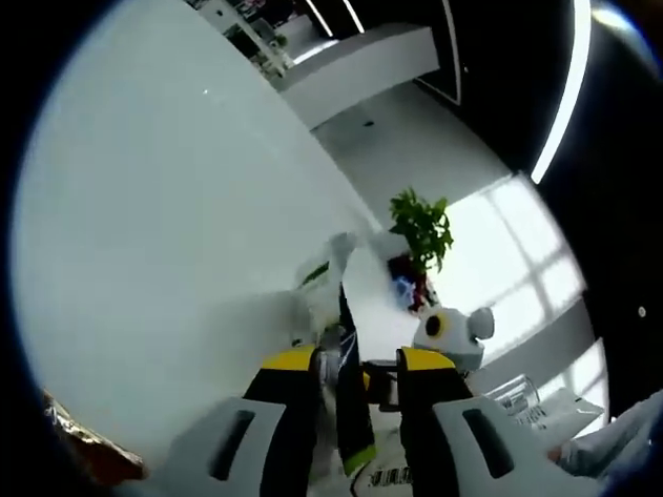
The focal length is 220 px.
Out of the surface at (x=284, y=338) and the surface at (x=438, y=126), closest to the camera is the surface at (x=284, y=338).
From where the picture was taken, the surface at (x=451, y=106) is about 2.40 meters away.
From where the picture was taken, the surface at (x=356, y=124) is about 2.83 meters away.
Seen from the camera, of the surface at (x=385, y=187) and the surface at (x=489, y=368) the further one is the surface at (x=385, y=187).
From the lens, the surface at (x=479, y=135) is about 2.17 meters away.
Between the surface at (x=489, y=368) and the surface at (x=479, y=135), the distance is 2.83 meters.
